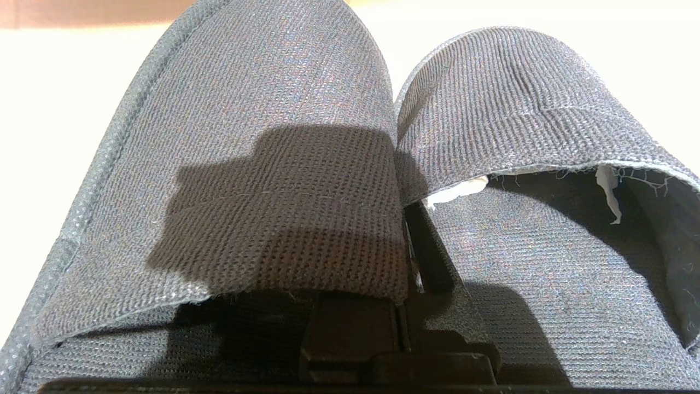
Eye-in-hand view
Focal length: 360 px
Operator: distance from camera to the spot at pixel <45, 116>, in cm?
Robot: roughly 59.8 centimeters
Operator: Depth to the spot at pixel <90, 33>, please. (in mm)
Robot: roughly 589 millimeters
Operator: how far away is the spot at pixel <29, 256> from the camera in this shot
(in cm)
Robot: roughly 60.5 centimeters
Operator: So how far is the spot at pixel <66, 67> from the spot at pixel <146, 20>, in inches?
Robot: roughly 6.3 inches
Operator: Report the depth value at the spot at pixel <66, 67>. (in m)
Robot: roughly 0.593 meters
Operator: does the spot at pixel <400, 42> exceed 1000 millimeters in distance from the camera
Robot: no
